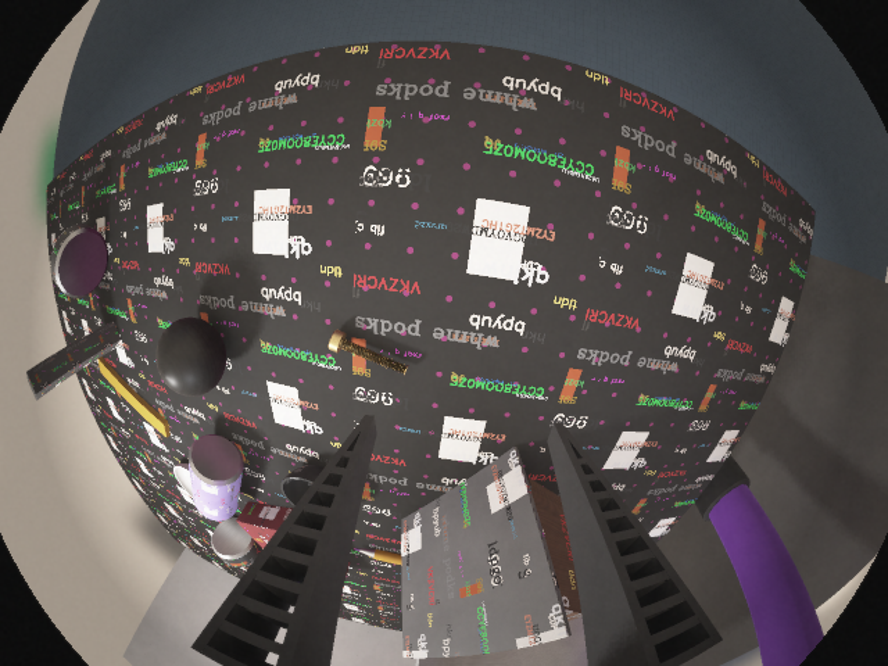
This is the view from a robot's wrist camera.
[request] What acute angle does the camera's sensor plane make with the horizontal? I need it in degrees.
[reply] 22 deg
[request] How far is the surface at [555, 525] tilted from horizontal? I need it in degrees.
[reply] 90 deg
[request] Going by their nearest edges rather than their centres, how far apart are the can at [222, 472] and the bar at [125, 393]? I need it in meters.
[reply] 0.083 metres
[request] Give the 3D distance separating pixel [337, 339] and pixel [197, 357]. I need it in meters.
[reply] 0.116 metres
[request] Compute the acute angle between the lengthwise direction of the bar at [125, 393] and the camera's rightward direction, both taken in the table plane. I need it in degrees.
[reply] 25 deg
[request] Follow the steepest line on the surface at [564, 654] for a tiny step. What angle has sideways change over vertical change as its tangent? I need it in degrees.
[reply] 0 deg
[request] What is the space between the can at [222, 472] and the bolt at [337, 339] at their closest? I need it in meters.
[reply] 0.199 metres
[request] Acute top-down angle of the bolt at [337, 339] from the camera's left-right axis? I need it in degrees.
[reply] 22 deg
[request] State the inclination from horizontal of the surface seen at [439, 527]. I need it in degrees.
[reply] 79 deg
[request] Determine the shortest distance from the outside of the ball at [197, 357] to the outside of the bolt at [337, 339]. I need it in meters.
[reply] 0.099 metres
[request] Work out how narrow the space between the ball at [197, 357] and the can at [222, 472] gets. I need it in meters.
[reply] 0.088 metres
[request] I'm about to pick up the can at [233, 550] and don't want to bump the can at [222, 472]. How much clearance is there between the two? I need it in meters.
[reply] 0.072 metres
